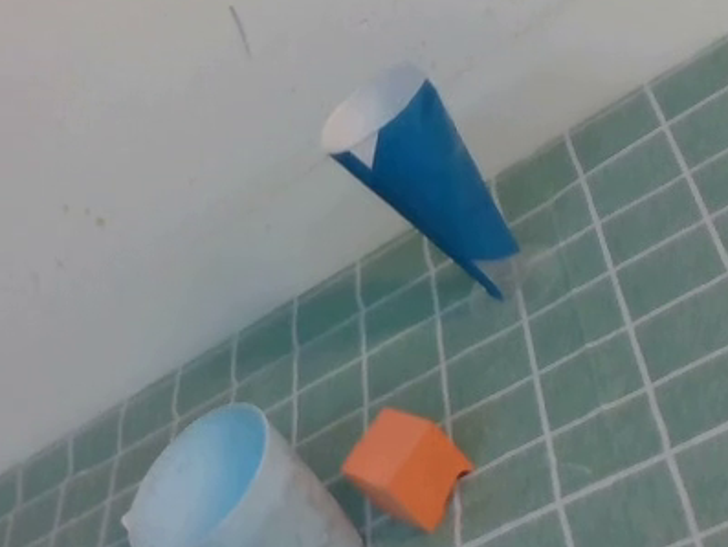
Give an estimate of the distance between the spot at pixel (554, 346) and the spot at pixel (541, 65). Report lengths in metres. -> Around 0.167m, point to point.
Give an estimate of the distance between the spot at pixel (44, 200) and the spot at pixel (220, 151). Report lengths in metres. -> Around 0.102m, point to point.
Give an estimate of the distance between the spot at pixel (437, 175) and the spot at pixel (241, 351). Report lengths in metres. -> Around 0.220m, point to point.
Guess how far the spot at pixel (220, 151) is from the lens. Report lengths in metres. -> Estimated at 0.602m.
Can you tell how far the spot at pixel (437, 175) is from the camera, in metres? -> It's roughly 0.484m from the lens.
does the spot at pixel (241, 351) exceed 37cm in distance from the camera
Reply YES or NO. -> YES.
